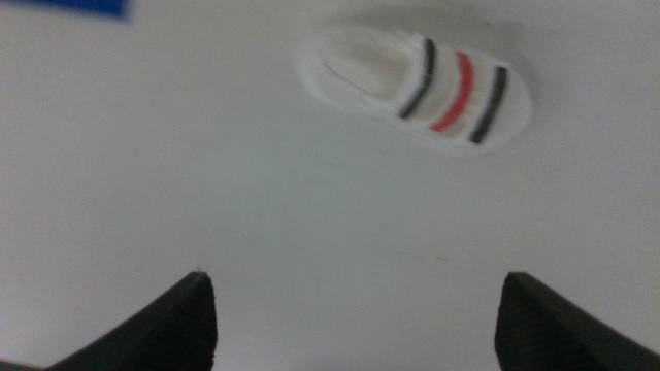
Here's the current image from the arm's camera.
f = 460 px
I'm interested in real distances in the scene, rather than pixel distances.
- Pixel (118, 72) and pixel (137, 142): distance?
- 4 centimeters
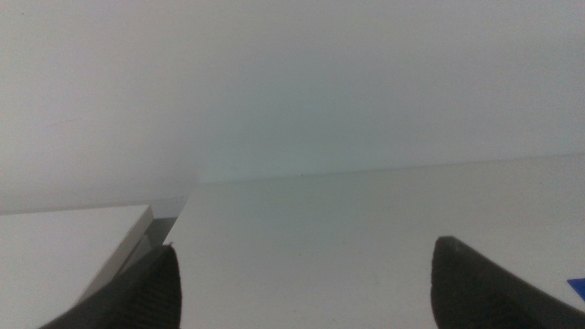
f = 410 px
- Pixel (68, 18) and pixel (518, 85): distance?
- 64 centimeters
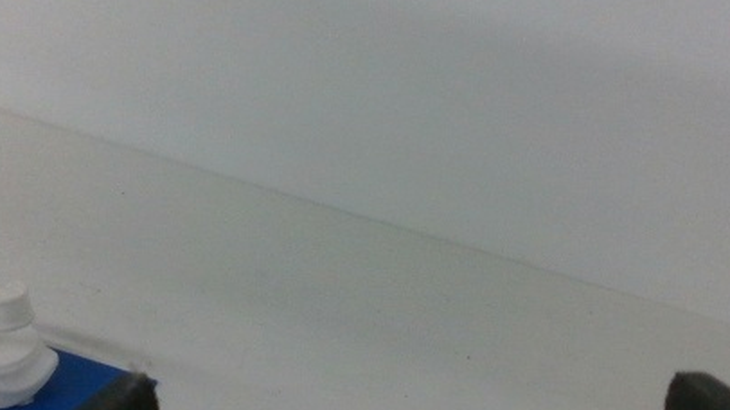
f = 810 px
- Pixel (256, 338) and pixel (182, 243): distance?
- 12 centimeters
